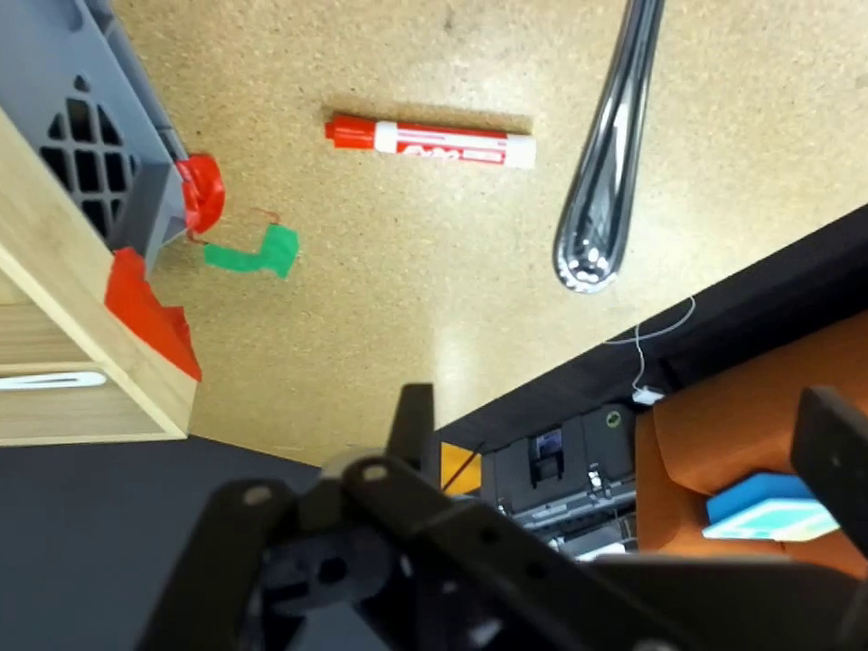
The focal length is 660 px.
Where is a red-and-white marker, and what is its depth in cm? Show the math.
Position in the image: (496, 147)
Endpoints: (326, 130), (535, 152)
Span in the image = sqrt((535 - 326)^2 + (152 - 130)^2) = 210 px
True span ≈ 12.6 cm
Depth = focal length * true span / span in the image = 660 * 12.6 / 210 = 39.6 cm
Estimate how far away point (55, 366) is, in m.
0.31
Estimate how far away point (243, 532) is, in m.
0.10
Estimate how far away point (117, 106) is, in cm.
34.7
